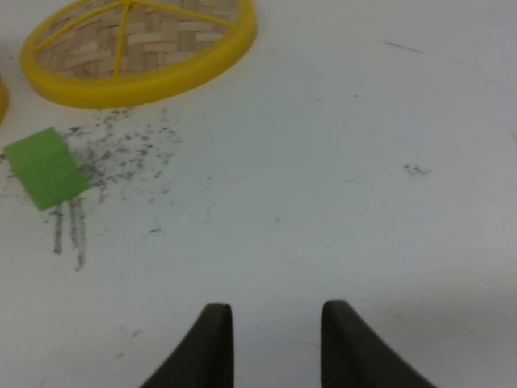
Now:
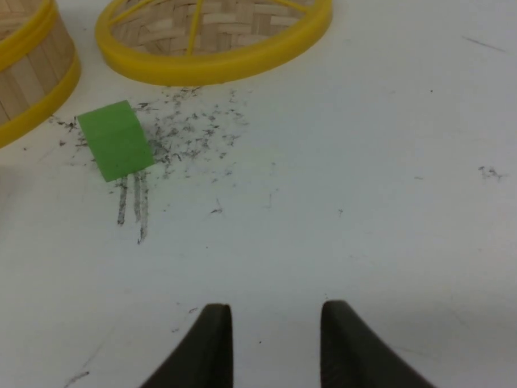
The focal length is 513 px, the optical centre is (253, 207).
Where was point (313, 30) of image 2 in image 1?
[239, 44]
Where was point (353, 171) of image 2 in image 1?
[286, 179]
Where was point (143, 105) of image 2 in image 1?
[75, 130]
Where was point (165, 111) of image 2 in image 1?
[97, 134]
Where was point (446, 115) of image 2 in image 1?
[369, 118]
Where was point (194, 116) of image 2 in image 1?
[127, 137]
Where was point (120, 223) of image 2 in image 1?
[57, 252]
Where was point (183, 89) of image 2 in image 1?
[114, 111]
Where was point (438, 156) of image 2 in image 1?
[364, 157]
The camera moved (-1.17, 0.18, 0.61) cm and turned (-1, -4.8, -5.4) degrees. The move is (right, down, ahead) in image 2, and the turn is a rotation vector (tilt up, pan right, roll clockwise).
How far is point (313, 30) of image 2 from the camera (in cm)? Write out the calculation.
Match in image 1: (239, 44)
Lens distortion: small
With the camera's turn undone = (239, 44) rotated by (1, 4.8, 5.4) degrees = (298, 35)
Disparity in x = 298 - 313 = -15 px
Pixels from centre = 298 - 253 = 45 px
Depth = (focal length * move right - pixels from centre * move ahead) / disparity = (513 * (-1.17) - 45 * 0.61) / (-15) = (-600.21 - 27.45) / (-15) = -627.66 / (-15) = 41.8 cm
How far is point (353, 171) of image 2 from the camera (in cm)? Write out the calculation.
Match in image 1: (286, 179)
Lens distortion: small
With the camera's turn undone = (286, 179) rotated by (1, 4.8, 5.4) degrees = (332, 175)
Disparity in x = 332 - 353 = -21 px
Pixels from centre = 332 - 253 = 79 px
Depth = (focal length * move right - pixels from centre * move ahead) / disparity = (513 * (-1.17) - 79 * 0.61) / (-21) = (-600.21 - 48.19) / (-21) = -648.4 / (-21) = 30.9 cm
